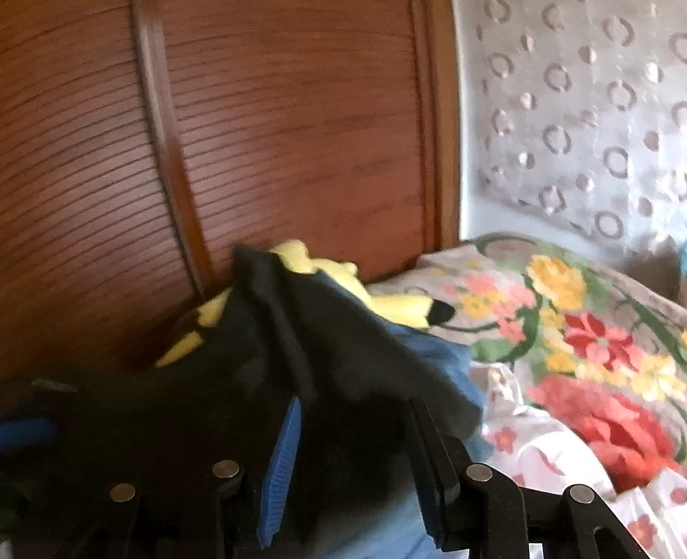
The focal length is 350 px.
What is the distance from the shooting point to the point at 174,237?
64.6cm

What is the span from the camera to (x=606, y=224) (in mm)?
1317

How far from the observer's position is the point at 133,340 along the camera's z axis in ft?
2.134

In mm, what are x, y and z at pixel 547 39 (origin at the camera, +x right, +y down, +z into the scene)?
(921, -1143, 1140)

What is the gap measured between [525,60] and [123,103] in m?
1.666

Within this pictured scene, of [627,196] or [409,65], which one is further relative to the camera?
[627,196]

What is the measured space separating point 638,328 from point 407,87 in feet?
2.875

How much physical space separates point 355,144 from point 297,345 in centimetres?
73.9

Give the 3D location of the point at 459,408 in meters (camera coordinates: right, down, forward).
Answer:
(0.050, 0.054, 0.137)

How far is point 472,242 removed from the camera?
109.2cm

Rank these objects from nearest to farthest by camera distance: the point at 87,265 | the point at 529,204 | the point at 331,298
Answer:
the point at 331,298
the point at 87,265
the point at 529,204

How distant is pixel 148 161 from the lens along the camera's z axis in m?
0.560

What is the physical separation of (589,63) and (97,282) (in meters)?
1.891

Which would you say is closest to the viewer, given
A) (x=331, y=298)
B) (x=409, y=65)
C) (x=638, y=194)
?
(x=331, y=298)

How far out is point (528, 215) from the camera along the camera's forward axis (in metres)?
1.678

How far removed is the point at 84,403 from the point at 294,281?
0.150 metres

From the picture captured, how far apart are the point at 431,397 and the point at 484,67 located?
6.240ft

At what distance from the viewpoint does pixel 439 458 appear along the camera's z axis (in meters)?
0.079

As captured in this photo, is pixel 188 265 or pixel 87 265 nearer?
pixel 87 265

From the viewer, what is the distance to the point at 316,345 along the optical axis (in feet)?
0.477

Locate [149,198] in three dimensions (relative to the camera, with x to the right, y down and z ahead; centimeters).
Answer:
(-36.9, -16.0, 58.8)

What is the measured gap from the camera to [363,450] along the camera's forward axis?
117 mm

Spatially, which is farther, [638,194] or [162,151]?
[638,194]
